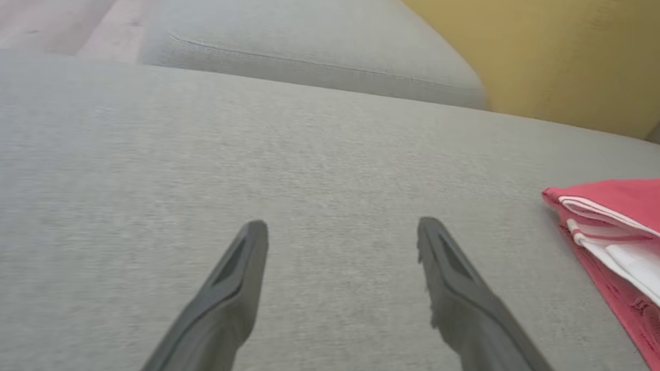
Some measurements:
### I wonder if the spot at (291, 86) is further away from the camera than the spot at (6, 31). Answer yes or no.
No

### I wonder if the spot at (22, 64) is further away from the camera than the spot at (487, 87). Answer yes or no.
No

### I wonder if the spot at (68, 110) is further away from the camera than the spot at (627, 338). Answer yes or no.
Yes

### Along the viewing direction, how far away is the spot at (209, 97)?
12.5 in

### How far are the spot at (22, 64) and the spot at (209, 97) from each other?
5.9 in

